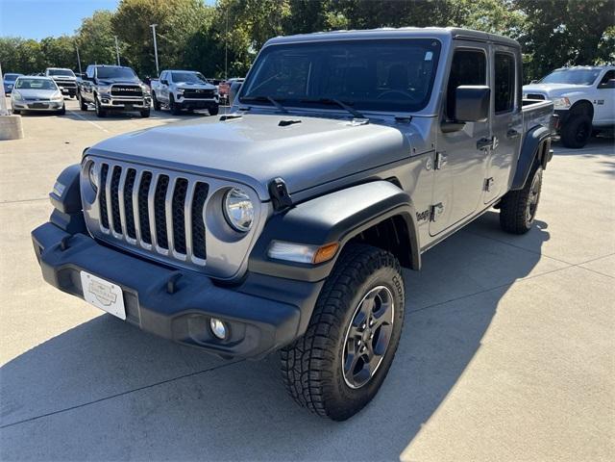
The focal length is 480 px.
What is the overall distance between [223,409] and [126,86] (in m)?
17.0

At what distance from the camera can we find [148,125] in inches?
596

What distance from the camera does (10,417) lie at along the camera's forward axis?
244cm

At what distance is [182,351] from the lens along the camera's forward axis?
119 inches

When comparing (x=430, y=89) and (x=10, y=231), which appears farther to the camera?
(x=10, y=231)

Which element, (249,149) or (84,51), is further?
(84,51)

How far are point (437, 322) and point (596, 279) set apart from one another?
1831 mm

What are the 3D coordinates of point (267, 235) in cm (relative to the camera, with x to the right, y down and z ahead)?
(-17, 2, 201)

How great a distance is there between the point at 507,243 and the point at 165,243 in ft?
13.0

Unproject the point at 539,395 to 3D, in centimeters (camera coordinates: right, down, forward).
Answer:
(129, 91, 270)

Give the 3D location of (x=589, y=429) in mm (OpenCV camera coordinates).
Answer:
(1424, 1002, 2443)

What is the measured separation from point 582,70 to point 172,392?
13672 mm

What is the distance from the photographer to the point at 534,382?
2809 millimetres

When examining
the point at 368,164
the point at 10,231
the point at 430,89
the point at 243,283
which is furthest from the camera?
the point at 10,231

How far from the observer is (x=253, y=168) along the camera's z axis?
82.9 inches

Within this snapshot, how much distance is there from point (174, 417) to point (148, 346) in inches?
28.6

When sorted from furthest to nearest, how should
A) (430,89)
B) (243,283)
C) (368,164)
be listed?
(430,89) → (368,164) → (243,283)

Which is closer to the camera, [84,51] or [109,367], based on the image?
[109,367]

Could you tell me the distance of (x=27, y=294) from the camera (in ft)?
12.2

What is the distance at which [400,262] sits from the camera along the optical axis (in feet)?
9.39

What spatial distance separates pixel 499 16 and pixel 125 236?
73.1 feet

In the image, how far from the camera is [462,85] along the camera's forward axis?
336 centimetres

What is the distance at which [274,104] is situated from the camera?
140 inches
